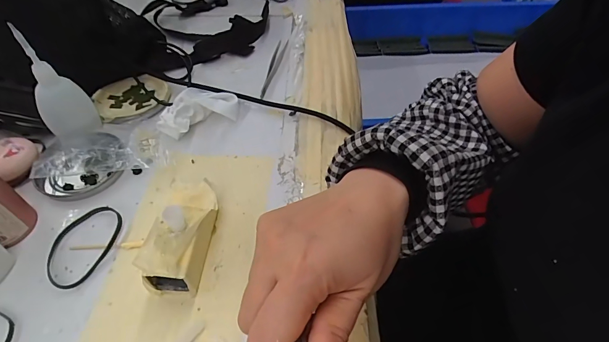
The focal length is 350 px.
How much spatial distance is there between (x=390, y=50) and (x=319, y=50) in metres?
0.35

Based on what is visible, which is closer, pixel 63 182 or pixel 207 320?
pixel 207 320

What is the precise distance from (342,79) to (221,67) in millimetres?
154

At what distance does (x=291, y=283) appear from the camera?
0.17 meters

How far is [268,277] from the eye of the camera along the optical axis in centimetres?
18.4

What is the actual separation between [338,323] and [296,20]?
47.1 cm

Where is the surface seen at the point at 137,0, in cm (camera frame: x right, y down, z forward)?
(-42.1, -43.1, 89.4)

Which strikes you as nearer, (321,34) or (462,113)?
(462,113)

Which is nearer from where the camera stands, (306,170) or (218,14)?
(306,170)

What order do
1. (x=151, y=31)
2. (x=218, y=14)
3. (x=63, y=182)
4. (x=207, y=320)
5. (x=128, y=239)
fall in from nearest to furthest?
(x=207, y=320) < (x=128, y=239) < (x=63, y=182) < (x=151, y=31) < (x=218, y=14)

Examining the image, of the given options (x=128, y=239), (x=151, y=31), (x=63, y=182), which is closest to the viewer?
(x=128, y=239)

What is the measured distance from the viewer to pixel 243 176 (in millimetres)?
334

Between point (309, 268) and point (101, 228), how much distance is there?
215 millimetres

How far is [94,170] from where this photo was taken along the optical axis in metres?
0.33

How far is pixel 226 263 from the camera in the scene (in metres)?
0.28

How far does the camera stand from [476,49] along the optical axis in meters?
0.75

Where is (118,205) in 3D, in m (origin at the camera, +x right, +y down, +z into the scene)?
(-0.164, 0.031, 0.312)

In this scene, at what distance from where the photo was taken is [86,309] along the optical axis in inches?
10.00

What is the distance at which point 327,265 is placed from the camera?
0.568 feet

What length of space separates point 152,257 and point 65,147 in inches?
7.39

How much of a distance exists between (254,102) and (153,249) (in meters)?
0.20

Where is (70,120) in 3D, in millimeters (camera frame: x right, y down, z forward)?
(-227, -49, 345)

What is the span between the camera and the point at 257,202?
31.7 centimetres
